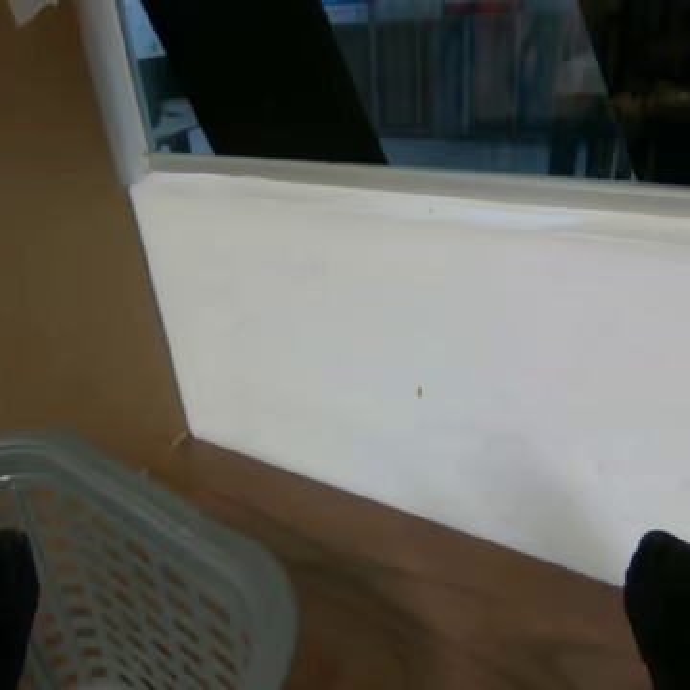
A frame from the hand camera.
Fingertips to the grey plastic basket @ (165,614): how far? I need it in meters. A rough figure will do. 0.35
